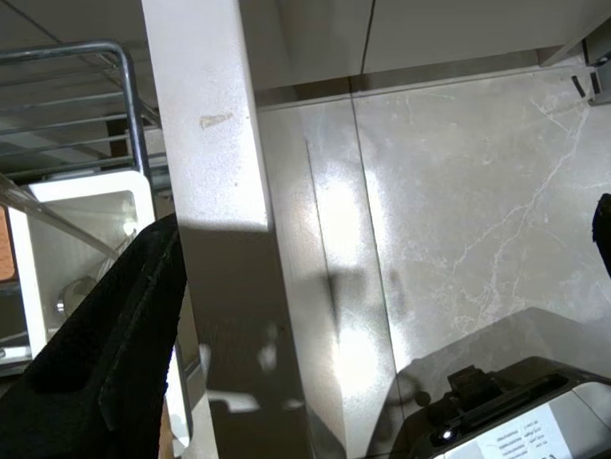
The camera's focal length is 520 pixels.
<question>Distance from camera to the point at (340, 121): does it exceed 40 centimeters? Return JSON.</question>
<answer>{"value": true}</answer>
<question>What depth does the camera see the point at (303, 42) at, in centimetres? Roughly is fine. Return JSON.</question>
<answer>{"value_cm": 63}</answer>
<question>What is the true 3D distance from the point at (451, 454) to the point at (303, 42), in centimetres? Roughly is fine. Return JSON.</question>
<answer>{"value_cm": 52}</answer>
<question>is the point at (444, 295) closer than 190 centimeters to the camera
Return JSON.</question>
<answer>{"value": true}</answer>
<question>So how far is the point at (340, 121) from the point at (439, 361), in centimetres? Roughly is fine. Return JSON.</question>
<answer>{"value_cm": 44}</answer>
